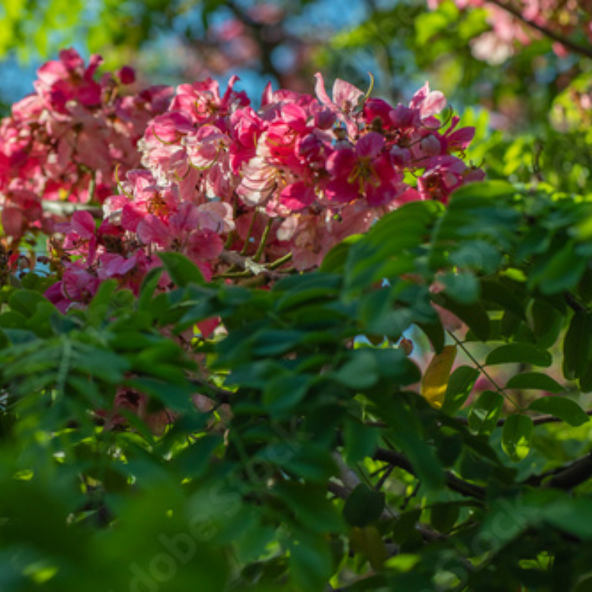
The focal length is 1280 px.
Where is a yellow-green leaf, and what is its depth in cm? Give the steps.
Pixel: (438, 376)
Endpoints: (429, 402), (448, 345)
Span in the image = √((448 - 429)² + (402 - 345)²) = 60 px
Actual span ≈ 3.6 cm
Distance = focal length · actual span / span in the image = 1280 · 3.6 / 60 = 76.8 cm
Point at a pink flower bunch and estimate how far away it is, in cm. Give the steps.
Pixel: (262, 182)
Endpoints: (59, 242), (472, 128)
Span in the image = √((472 - 59)² + (242 - 128)²) = 428 px
Actual span ≈ 25.2 cm
Distance = focal length · actual span / span in the image = 1280 · 25.2 / 428 = 75.4 cm
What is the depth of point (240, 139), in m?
0.769
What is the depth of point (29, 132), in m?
0.982
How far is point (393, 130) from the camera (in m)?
0.740
